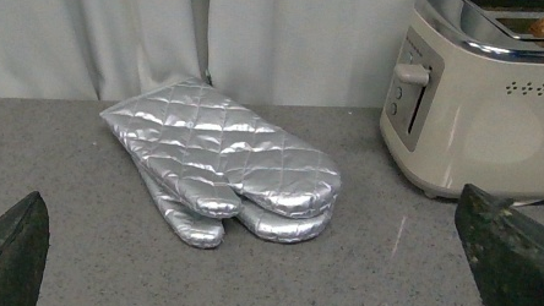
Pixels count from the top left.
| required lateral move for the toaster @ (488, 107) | Right |
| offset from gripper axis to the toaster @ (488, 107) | Right 25 cm, down 15 cm |
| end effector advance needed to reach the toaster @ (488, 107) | 31 cm |
